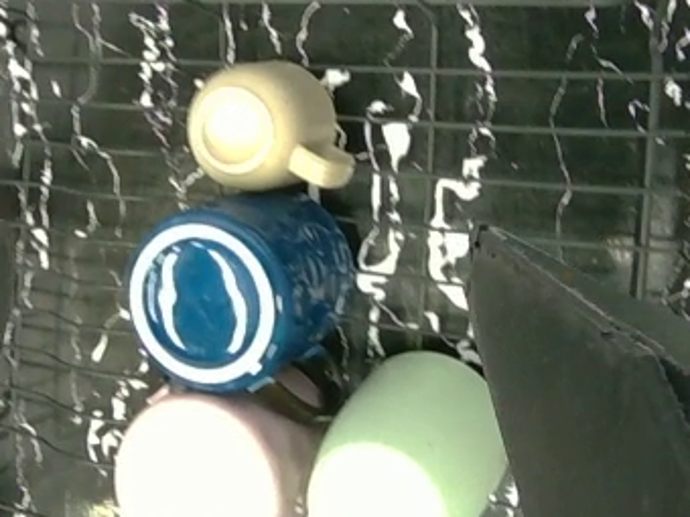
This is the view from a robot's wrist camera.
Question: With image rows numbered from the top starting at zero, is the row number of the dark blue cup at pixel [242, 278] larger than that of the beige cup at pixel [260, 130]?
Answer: yes

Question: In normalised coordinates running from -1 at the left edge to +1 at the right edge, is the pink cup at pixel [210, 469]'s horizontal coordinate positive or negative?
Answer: negative

